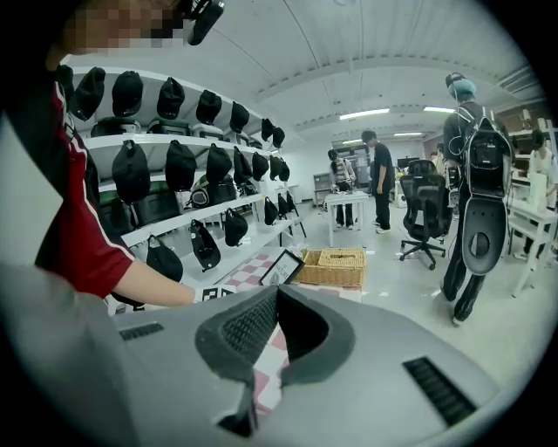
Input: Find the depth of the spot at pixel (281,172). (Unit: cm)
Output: 137.2 cm
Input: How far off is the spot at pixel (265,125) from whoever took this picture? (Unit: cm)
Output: 116.3 cm
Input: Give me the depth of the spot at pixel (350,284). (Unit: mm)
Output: 437 mm
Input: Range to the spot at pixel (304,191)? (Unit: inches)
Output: 193.2 in
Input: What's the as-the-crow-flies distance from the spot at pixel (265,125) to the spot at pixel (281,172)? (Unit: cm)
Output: 52.1 cm
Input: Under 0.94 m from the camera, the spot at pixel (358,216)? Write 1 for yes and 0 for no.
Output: 0
